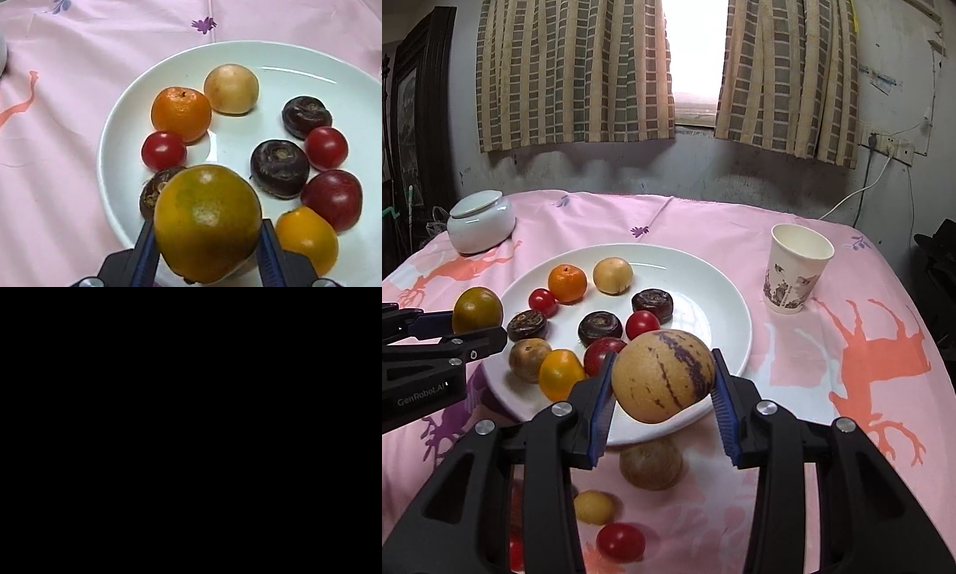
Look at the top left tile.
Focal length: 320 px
> Before I do anything, I need to know how wide the green-orange citrus at x=207, y=221 is. I need it in millimetres. A rough figure will do. Reply in plain English.
38 mm, roughly.
> What's the as-the-crow-flies distance from the pale yellow fruit at x=231, y=89 to the yellow tomato at x=306, y=239 (millimetres)? A rough figure will do. Reply in plain English.
It's about 138 mm.
> For my lab report, what is the width of the pale yellow fruit at x=231, y=89 (millimetres)? A rough figure will do. Reply in plain English.
About 46 mm across.
